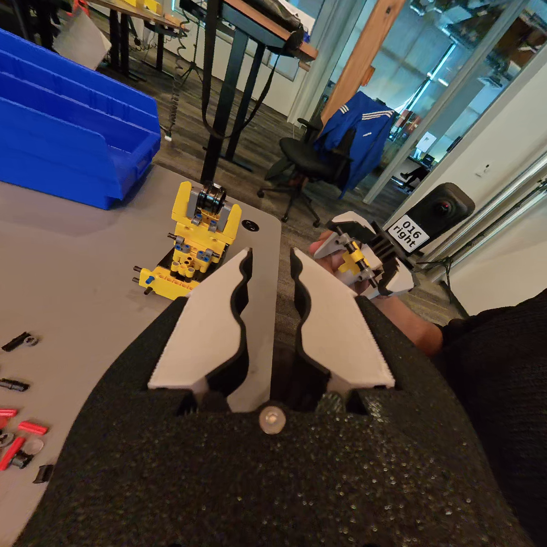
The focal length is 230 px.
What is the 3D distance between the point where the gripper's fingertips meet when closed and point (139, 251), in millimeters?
213

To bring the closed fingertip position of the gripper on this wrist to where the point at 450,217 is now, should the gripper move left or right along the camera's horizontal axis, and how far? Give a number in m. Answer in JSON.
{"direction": "right", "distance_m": 0.190}

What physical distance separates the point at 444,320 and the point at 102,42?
4023 mm

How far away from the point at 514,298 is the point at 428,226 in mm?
2513

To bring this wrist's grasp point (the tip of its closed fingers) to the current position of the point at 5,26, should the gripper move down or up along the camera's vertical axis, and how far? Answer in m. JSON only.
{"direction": "up", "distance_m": 1.360}

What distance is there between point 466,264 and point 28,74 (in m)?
3.12

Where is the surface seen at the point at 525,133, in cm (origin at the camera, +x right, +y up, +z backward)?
(224.8, 124.8, -205.0)

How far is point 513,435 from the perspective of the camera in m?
0.19

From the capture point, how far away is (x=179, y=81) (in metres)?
3.73

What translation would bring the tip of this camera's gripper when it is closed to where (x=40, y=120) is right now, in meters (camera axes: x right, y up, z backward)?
(-0.226, 0.134, -0.070)

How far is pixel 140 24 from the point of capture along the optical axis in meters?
3.96

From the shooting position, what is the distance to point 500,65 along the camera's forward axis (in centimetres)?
451.0

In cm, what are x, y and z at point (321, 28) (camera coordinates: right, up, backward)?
(99.4, 508.1, -475.1)

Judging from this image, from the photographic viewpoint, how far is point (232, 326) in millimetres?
80

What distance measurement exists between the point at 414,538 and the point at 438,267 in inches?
123.38

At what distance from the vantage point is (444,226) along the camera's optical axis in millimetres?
253

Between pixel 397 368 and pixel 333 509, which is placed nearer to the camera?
pixel 333 509

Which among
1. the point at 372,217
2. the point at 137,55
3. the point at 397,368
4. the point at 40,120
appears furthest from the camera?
the point at 137,55

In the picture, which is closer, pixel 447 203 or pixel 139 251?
pixel 447 203

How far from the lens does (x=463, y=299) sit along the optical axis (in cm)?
232.3

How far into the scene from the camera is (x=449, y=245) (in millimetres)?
2515

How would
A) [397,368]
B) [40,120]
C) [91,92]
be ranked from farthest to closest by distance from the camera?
[91,92] → [40,120] → [397,368]

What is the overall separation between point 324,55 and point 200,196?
678.3 cm

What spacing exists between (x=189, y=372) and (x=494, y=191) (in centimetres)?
336.5

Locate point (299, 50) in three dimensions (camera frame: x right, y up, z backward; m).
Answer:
(0.129, 1.090, -1.121)

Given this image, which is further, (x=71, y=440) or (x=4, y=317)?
(x=4, y=317)

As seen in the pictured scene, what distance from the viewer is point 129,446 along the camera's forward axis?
0.156 feet
